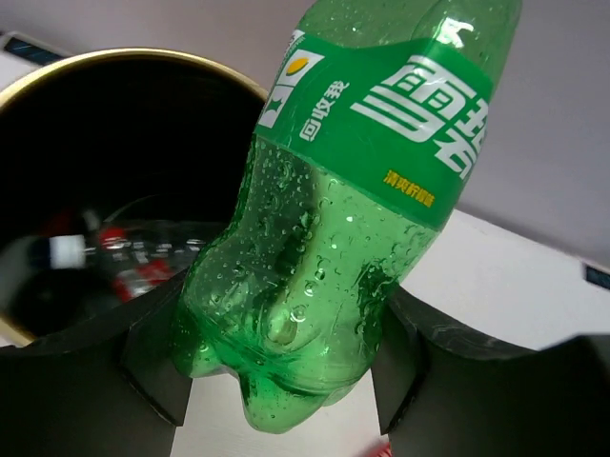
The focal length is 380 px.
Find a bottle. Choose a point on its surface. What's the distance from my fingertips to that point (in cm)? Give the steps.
Where the fingertips would meet: at (284, 274), depth ≈ 14.9 cm
Bottle: at (369, 133), depth ≈ 7.9 cm
Ahead = object depth − fingertip depth = 7.9 − 14.9 = -7.0 cm
Right of the fingertips ≈ 2.0 cm
Down from the fingertips ≈ -3.8 cm
Distance = √(ahead² + right² + down²) = √((-7.0)² + 2.0² + (-3.8)²) = 8.2 cm
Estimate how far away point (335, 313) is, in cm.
9.3
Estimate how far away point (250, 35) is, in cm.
42.4
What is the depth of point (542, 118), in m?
0.411
